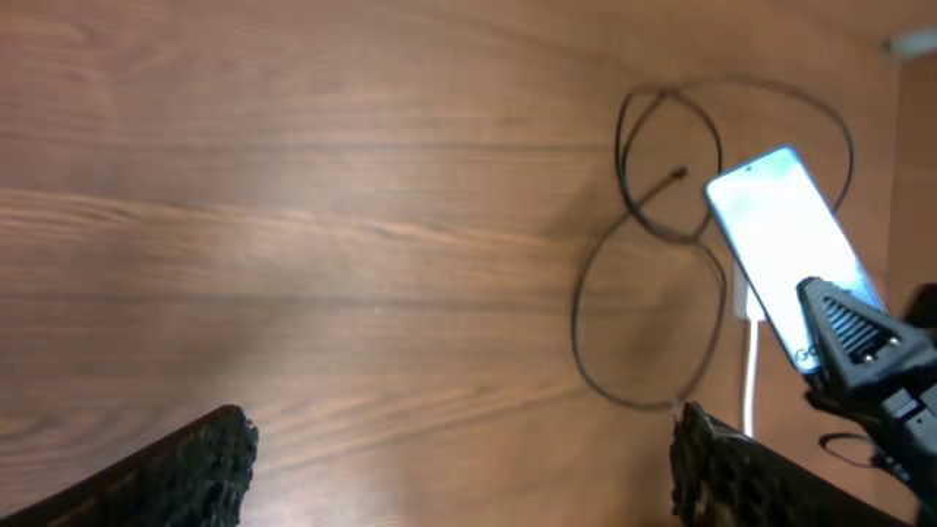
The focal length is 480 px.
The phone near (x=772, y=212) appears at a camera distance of 0.363 m.
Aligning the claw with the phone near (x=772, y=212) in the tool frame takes 0.233 m right and 0.052 m down.
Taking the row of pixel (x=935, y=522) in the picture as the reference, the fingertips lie above it.
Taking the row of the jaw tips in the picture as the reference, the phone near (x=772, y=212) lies above it.
